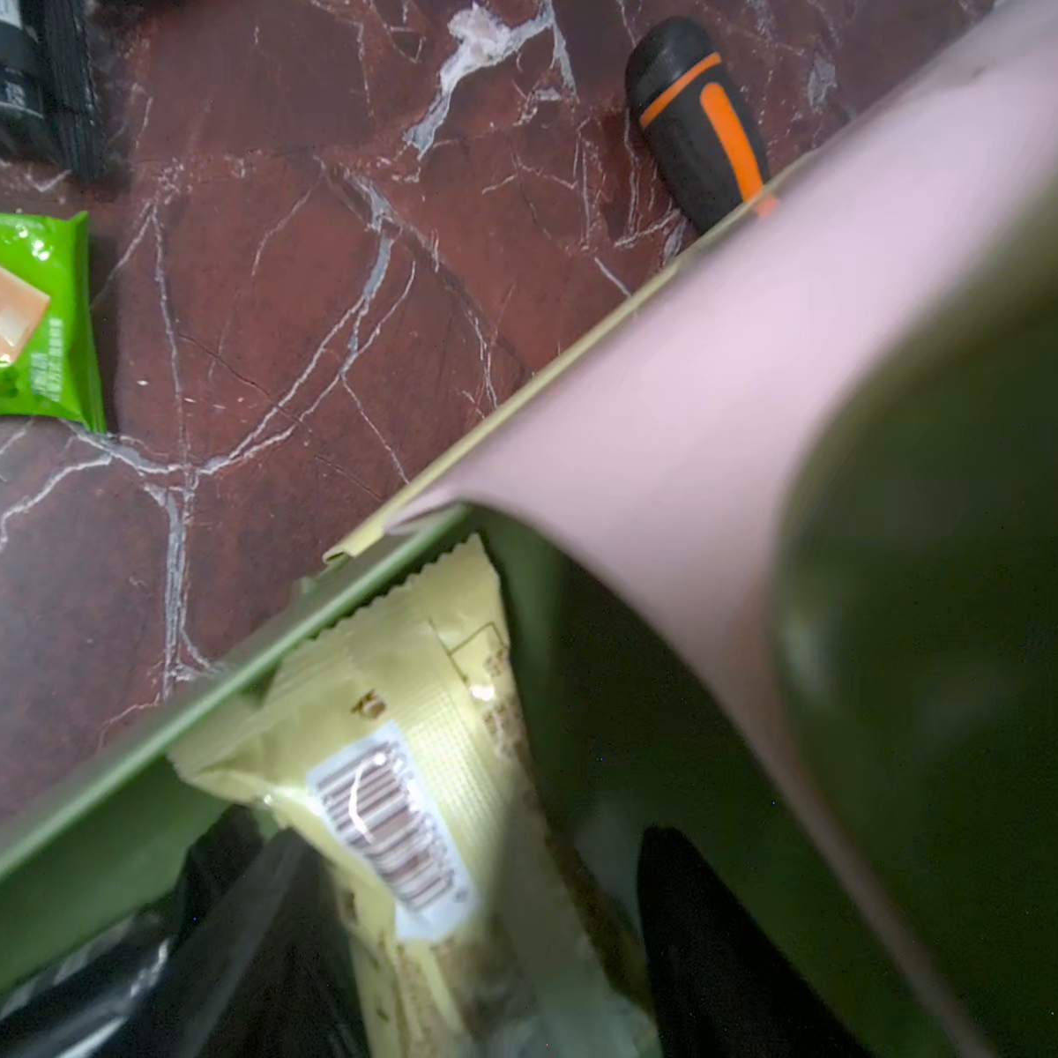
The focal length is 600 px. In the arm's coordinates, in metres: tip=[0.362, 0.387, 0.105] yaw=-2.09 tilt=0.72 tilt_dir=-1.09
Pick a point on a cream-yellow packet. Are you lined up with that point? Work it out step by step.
Cream-yellow packet: pixel (404, 778)
Going straight down, the gripper lands at: (478, 860)
Offset right in the picture ≈ -0.016 m
Offset up in the picture ≈ 0.015 m
Picture right, in the arm's axes = (cos(yaw), sin(yaw)) = (cos(-2.09), sin(-2.09)) = (-0.496, -0.868)
Picture up, in the arm's axes = (-sin(yaw), cos(yaw)) = (0.868, -0.496)
Move = offset right × picture right + offset up × picture up = -0.016 × (-0.496, -0.868) + 0.015 × (0.868, -0.496) = (0.021, 0.006) m
Target = tip + move = (0.362, 0.387) + (0.021, 0.006) = (0.383, 0.393) m
Length of the move = √(0.021² + 0.006²) = 0.022 m
Lined up (within 0.02 m)? 0.022 ≥ 0.02, so no
